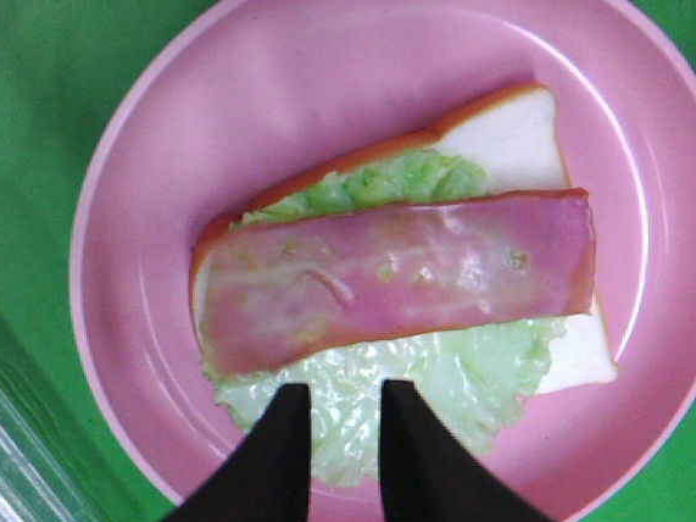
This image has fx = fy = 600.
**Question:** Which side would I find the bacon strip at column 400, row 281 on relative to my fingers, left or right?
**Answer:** right

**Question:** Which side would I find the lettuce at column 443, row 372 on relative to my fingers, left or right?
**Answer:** right

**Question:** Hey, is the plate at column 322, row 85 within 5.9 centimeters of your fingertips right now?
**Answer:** nope

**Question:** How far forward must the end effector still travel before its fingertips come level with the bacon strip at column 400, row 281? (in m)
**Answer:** roughly 0.068 meters

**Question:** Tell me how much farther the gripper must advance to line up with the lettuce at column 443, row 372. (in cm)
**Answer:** roughly 7.1 centimeters

